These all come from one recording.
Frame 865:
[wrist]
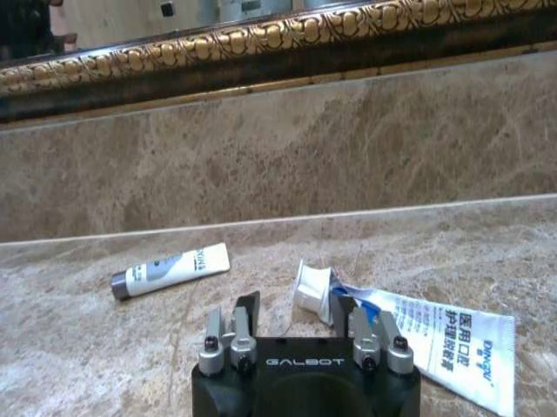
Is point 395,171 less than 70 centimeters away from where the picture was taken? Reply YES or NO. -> YES.
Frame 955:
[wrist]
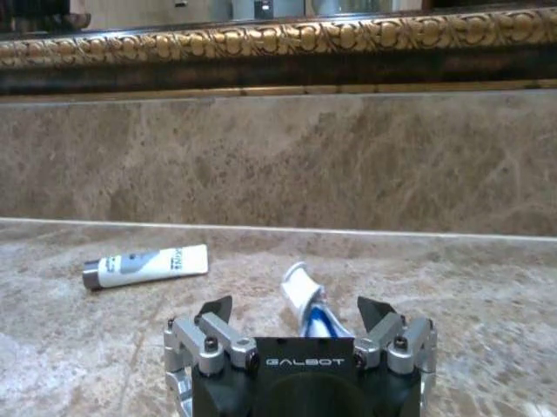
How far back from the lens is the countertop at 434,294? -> 25.4 centimeters.
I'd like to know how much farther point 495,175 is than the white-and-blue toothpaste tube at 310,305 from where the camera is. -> 8.3 centimeters.
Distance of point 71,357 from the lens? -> 21.6 centimeters.
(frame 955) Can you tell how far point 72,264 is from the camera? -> 31.6 centimeters.
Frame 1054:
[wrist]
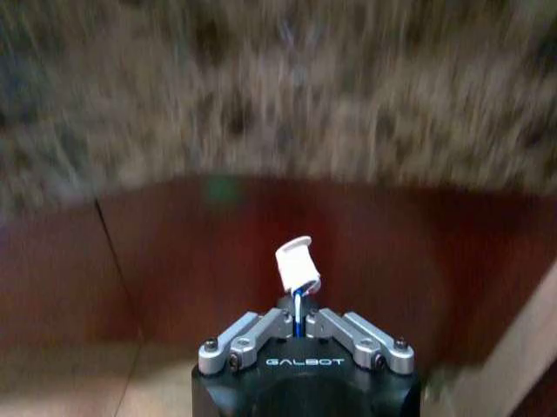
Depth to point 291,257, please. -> 21.5 centimeters.
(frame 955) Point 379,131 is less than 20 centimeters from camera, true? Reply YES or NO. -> NO.
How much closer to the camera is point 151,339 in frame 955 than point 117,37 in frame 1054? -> 6.2 centimeters.
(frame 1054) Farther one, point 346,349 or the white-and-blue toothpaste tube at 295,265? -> The white-and-blue toothpaste tube at 295,265.
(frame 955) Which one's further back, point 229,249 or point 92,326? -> Point 229,249.
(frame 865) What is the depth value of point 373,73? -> 31.0 centimeters.
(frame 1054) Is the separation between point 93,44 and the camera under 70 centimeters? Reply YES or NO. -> YES.
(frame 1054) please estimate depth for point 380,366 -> 11.8 centimeters.
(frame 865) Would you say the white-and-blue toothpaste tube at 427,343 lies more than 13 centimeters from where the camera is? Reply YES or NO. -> YES.
